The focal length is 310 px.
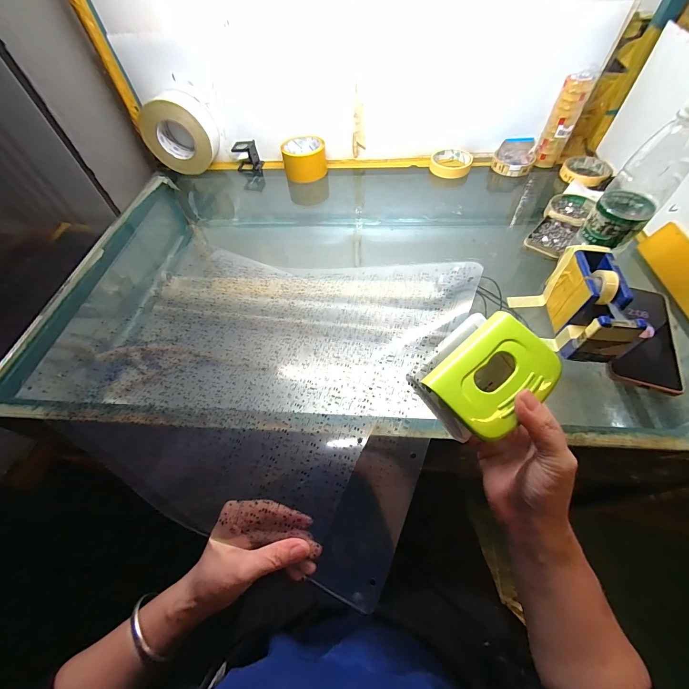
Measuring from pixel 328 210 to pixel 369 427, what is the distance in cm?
69.4

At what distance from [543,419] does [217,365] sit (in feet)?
1.203

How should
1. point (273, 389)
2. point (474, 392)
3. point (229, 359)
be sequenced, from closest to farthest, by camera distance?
point (474, 392), point (273, 389), point (229, 359)

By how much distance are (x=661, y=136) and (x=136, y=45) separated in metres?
0.852

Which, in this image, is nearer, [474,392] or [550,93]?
[474,392]

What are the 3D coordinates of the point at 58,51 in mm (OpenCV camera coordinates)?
(-610, -625, 654)

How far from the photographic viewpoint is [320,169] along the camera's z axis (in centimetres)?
69.5

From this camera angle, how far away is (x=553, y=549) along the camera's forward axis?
0.768ft

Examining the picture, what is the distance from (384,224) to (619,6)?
54.1 centimetres

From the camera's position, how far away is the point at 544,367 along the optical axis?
0.244 m

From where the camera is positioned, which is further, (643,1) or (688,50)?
(643,1)

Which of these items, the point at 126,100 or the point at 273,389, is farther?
the point at 126,100

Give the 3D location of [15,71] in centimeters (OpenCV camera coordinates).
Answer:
(-71.5, -59.3, 66.5)

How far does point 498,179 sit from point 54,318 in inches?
35.01

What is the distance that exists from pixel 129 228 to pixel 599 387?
981 millimetres

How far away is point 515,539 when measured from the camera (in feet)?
0.829

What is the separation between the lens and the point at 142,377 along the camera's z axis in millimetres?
417

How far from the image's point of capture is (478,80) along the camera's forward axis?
0.619 metres

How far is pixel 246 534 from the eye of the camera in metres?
0.288

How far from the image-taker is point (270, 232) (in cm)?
92.5

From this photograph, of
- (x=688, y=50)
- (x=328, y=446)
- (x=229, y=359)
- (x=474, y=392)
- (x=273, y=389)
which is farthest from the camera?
(x=688, y=50)

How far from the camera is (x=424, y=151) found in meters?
0.697

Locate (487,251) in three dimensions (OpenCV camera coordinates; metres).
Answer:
(0.359, -0.234, 0.771)
